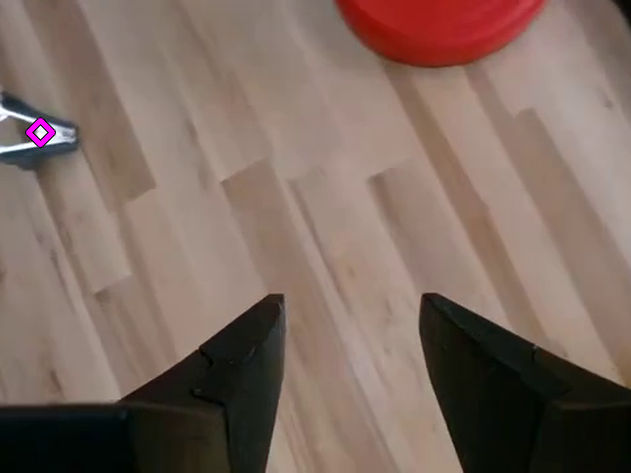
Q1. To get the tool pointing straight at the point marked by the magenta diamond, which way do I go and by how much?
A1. Adjust 0.212 m left and 0.020 m up.

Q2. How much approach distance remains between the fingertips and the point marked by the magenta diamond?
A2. Roughly 0.216 m.

